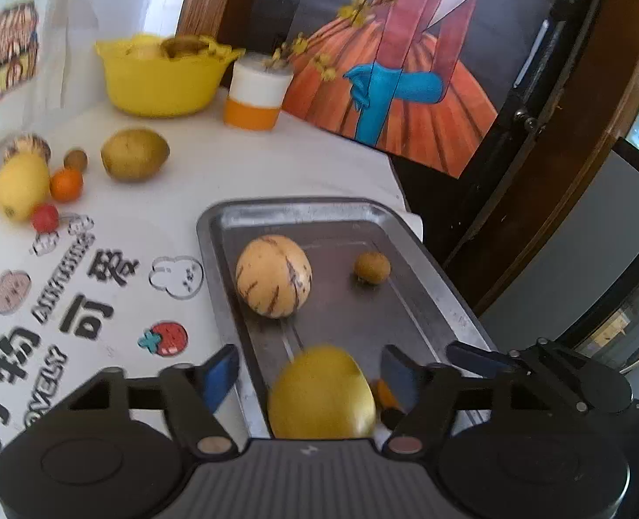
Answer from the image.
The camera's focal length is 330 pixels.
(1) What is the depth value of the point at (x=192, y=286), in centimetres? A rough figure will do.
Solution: approximately 21 cm
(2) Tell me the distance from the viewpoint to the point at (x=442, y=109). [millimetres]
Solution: approximately 752 mm
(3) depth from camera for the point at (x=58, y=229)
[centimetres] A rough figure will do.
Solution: approximately 20 cm
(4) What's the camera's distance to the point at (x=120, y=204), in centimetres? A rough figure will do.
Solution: approximately 25 cm
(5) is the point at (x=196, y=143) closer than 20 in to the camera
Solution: yes
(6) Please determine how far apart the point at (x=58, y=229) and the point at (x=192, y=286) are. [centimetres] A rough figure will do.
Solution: approximately 13 cm
